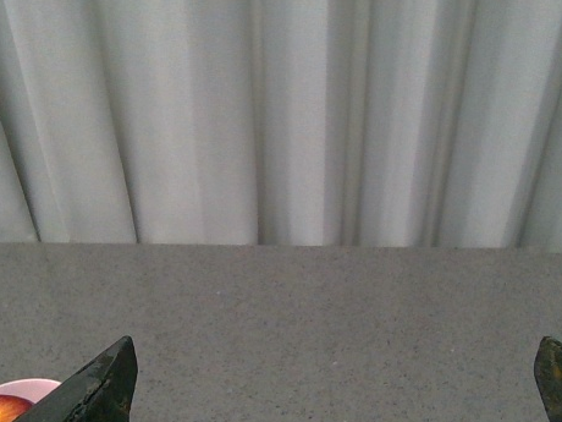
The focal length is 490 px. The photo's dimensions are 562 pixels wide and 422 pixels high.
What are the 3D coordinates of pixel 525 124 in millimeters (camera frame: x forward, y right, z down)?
(612, 308, -109)

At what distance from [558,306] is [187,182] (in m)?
0.488

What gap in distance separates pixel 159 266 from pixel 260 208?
6.47 inches

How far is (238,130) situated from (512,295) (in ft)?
1.304

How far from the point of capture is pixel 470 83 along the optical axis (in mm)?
630

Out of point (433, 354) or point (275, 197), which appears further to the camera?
point (275, 197)

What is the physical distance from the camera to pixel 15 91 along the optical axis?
0.610 metres

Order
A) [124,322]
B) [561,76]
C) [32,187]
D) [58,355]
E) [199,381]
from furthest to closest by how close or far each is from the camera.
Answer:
[32,187] → [561,76] → [124,322] → [58,355] → [199,381]

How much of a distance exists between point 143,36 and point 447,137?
408mm

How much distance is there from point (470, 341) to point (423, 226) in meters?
0.234

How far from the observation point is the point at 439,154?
668 mm

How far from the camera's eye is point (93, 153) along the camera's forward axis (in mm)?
629

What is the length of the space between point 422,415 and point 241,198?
36.6 cm

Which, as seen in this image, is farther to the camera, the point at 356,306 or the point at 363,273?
the point at 363,273

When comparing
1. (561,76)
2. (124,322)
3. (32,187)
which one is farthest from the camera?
(32,187)

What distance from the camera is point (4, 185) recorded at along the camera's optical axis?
659 mm

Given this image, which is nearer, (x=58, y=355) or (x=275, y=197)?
(x=58, y=355)

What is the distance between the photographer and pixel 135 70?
59.5 cm

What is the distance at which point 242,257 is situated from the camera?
0.667 m

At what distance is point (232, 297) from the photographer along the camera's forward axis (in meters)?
0.585

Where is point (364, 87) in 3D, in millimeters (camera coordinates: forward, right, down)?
(634, 108, -158)

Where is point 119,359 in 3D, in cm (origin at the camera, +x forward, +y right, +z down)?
(8.9, -3.0, 2.7)

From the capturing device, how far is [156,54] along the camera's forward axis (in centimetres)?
57.9
